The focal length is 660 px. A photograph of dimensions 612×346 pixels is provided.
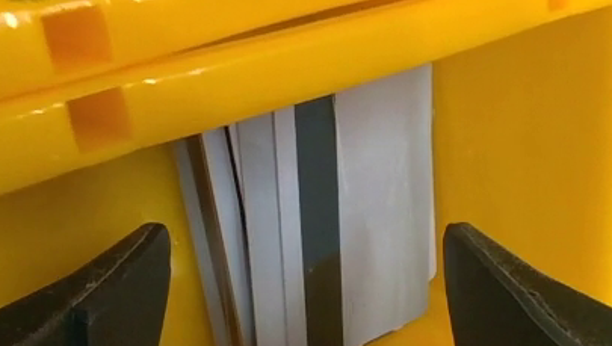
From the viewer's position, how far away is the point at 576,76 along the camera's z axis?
149mm

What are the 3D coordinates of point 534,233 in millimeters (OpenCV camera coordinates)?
(61, 16, 175)

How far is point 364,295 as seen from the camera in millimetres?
191

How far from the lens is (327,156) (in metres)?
0.17

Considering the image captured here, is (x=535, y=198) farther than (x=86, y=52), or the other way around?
(x=535, y=198)

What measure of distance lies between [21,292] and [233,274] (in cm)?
5.0

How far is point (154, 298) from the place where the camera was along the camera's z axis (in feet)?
0.44

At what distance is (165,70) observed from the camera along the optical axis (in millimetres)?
82

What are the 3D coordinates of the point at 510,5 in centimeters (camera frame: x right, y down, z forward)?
(3.6, -3.0, 11.5)

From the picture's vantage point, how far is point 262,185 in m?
0.16

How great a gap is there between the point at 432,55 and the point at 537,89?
0.205ft

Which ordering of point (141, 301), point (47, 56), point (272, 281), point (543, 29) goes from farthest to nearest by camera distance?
point (272, 281)
point (543, 29)
point (141, 301)
point (47, 56)

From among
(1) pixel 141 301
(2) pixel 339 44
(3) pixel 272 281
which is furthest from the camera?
(3) pixel 272 281

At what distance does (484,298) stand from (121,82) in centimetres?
7.3

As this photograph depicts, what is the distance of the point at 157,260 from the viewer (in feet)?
0.45

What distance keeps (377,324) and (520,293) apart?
0.10 meters

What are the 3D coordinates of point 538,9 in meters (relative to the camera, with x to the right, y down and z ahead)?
(0.043, -0.030, 0.120)

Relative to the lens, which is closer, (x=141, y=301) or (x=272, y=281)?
(x=141, y=301)

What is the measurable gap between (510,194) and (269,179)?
66mm

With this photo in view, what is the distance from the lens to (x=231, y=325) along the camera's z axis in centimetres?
18.3

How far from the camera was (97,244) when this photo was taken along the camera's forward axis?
0.530 ft

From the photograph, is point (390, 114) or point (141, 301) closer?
point (141, 301)

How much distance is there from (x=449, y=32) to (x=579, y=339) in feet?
0.17
